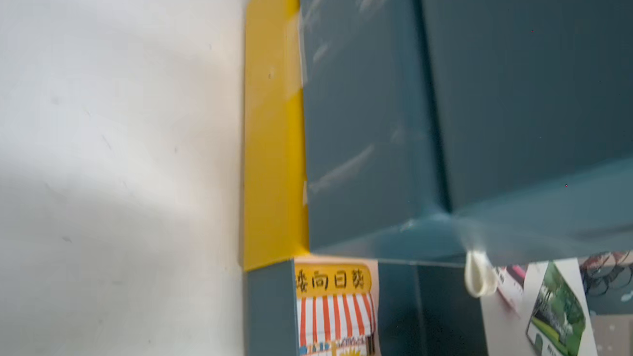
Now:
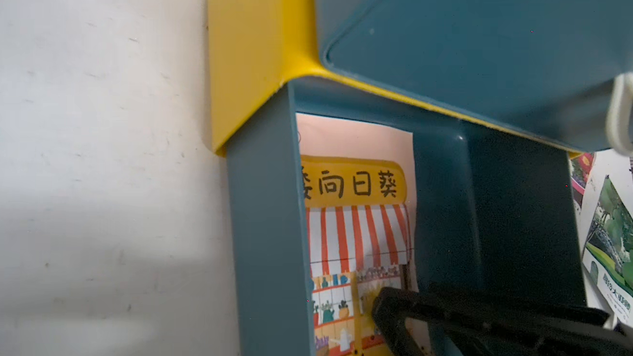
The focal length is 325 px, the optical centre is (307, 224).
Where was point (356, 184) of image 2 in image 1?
[337, 279]
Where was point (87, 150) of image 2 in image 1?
[175, 268]
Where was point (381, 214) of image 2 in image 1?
[353, 300]
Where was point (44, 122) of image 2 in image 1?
[155, 253]
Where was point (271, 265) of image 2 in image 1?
[278, 340]
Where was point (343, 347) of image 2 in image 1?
out of view
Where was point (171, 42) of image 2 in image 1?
[222, 198]
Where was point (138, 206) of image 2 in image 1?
[199, 299]
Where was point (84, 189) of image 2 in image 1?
[172, 290]
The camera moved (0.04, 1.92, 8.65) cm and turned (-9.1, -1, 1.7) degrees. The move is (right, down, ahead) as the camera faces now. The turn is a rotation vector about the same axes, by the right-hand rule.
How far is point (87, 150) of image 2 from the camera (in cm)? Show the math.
In image 1: (175, 268)
Lens distortion: small
Without the rotation = (175, 268) rotated by (9.1, 1, -1.7) degrees = (183, 220)
Shift in x = 183 − 87 = 96 px
Pixels from centre = 183 − 307 = -124 px
Depth = (focal length × move right − pixels from centre × move ahead) ÷ shift = (325 × 0.04 − (-124) × 8.65) ÷ 96 = (13 − (-1072.6)) ÷ 96 = 1085.6 ÷ 96 = 11.3 cm
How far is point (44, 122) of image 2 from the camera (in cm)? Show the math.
In image 1: (155, 253)
Lens distortion: small
Without the rotation = (155, 253) rotated by (9.1, 1, -1.7) degrees = (162, 206)
Shift in x = 162 − 44 = 118 px
Pixels from centre = 162 − 307 = -145 px
Depth = (focal length × move right − pixels from centre × move ahead) ÷ shift = (325 × 0.04 − (-145) × 8.65) ÷ 118 = (13 − (-1254.25)) ÷ 118 = 1267.25 ÷ 118 = 10.7 cm
